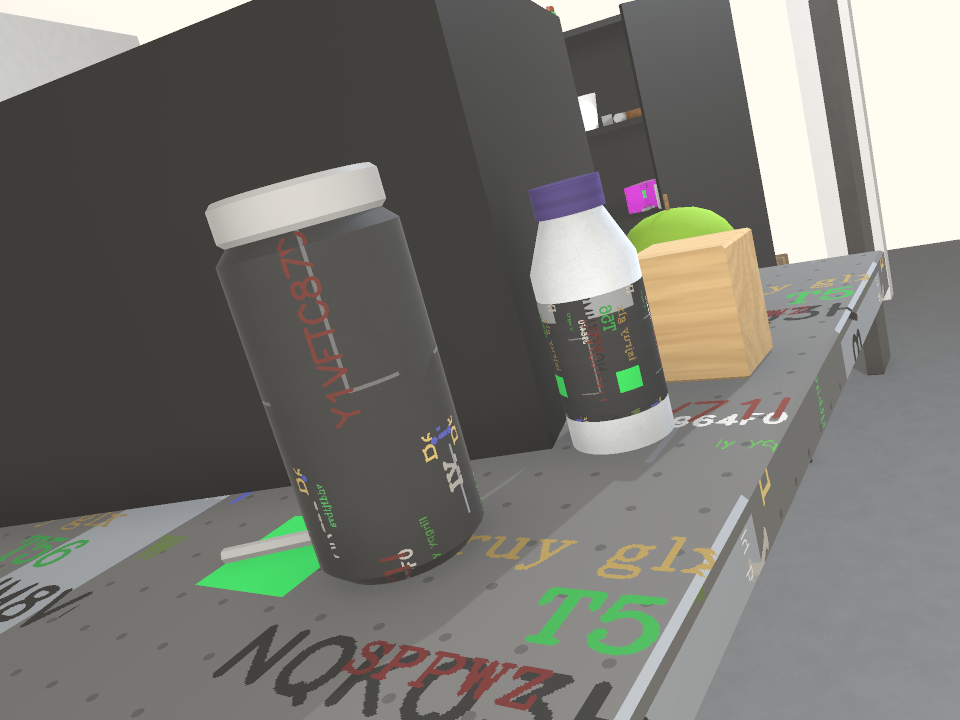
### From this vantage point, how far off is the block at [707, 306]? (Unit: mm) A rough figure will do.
369 millimeters

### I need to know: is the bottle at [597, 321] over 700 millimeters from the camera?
nope

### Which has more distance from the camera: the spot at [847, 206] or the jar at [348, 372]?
the spot at [847, 206]

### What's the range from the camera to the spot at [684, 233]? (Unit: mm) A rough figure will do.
461 millimeters

